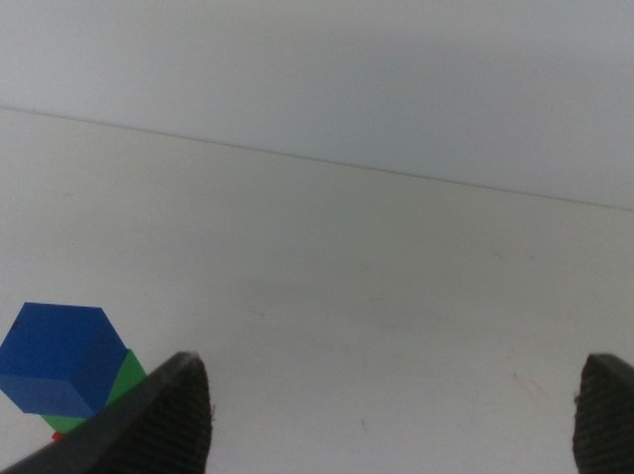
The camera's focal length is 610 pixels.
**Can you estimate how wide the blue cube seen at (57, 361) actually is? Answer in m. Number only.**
0.070

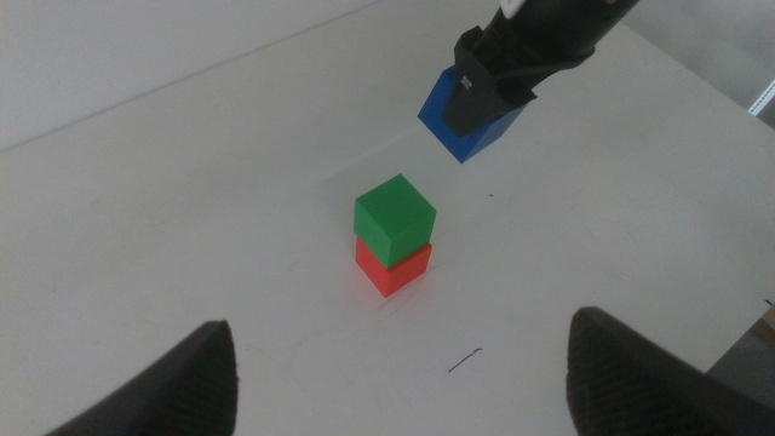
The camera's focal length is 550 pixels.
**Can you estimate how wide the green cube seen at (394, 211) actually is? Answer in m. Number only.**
0.065

